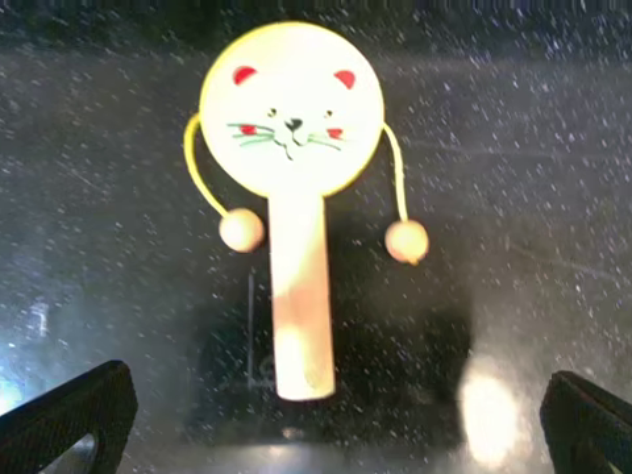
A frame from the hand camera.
How far are you from the dangly beads seen at (406, 240)? Measure from the fingertips.
about 41mm
